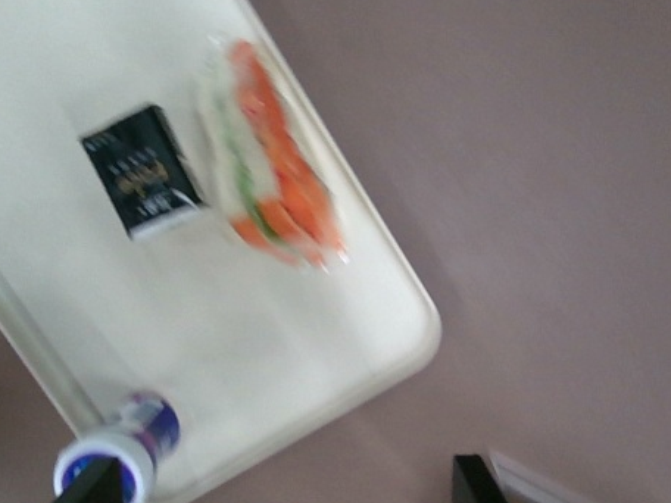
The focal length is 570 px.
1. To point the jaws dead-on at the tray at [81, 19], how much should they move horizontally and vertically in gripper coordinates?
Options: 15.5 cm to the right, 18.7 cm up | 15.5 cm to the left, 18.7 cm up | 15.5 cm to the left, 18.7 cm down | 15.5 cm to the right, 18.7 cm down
15.5 cm to the left, 18.7 cm up
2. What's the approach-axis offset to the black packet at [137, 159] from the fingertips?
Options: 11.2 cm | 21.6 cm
21.6 cm
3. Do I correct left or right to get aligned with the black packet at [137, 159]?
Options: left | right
left
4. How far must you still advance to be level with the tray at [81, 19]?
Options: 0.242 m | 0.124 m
0.242 m
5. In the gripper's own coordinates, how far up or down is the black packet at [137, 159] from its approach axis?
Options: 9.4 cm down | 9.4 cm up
9.4 cm up
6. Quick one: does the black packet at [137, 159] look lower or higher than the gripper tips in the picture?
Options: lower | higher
higher
